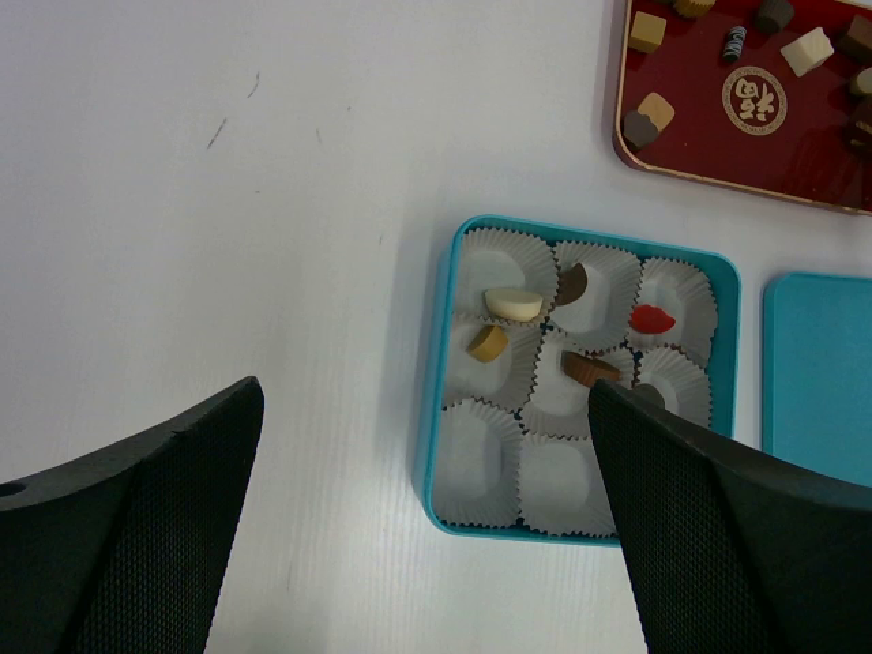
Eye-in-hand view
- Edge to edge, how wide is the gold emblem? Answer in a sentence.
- The span of the gold emblem from edge to edge is 55 mm.
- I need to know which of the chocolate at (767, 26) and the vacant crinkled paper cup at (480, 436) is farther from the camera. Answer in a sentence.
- Given the chocolate at (767, 26) and the vacant crinkled paper cup at (480, 436), the farther one from the lens is the chocolate.
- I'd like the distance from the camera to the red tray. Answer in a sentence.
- The z-distance from the camera to the red tray is 405 mm.
